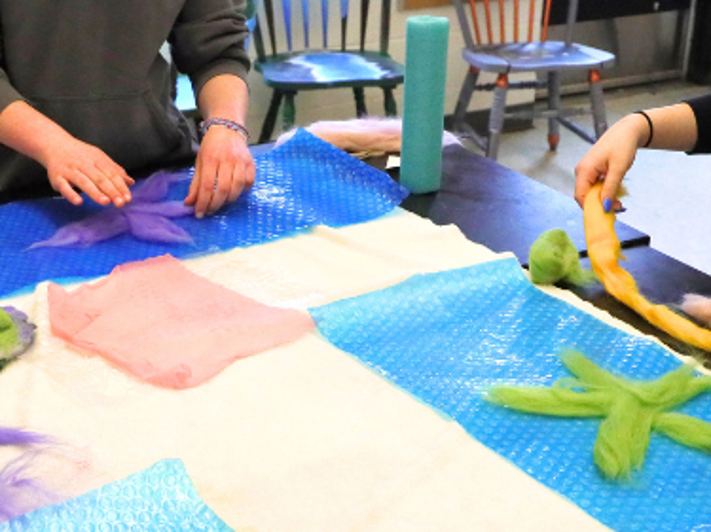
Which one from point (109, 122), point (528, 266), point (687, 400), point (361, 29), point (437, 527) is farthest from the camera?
point (361, 29)

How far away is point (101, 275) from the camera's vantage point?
1.65 meters

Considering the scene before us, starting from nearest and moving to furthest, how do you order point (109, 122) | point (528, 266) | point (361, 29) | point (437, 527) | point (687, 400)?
point (437, 527)
point (687, 400)
point (528, 266)
point (109, 122)
point (361, 29)

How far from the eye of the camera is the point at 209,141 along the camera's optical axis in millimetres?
1912

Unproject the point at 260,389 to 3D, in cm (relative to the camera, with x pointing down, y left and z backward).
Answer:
(15, 11, -136)

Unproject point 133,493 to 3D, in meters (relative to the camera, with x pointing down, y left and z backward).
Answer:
(0.23, 0.22, -1.13)

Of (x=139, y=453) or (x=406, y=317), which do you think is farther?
(x=406, y=317)

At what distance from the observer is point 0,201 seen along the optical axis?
1.92 meters

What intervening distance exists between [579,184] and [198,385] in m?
0.68

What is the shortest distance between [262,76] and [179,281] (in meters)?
2.27

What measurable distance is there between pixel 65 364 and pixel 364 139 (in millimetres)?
889

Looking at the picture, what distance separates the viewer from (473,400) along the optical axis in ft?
4.42

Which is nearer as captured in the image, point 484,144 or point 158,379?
point 158,379

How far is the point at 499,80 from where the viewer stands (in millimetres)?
4096

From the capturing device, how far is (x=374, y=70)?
3.76 m

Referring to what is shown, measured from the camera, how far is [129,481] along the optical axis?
3.76 feet

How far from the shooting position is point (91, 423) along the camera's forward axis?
1.29 m

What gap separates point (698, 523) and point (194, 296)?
2.42ft

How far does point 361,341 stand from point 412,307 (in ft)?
0.39

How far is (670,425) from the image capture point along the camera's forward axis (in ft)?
4.25

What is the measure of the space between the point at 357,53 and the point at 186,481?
9.82 ft

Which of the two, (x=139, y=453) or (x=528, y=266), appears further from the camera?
(x=528, y=266)

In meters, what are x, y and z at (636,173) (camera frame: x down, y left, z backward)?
(-0.35, -1.06, -4.50)
